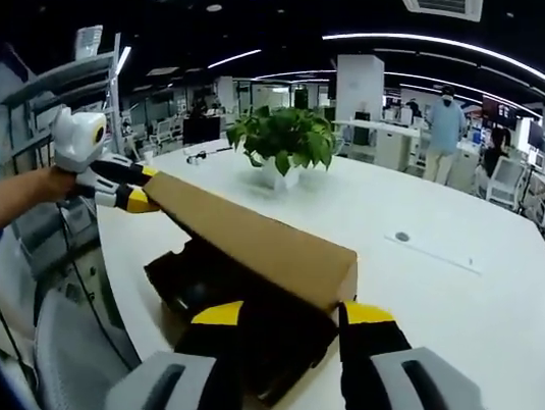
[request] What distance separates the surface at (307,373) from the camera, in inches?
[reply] I'd estimate 8.9 in.
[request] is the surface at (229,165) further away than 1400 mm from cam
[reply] No.
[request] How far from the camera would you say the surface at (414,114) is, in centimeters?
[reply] Its depth is about 411.2 cm.
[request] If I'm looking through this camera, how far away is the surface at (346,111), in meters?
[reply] 5.090 m or so.
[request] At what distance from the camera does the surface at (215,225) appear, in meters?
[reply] The camera is 0.146 m from the surface at (215,225).
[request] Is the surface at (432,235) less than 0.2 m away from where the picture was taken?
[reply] No.
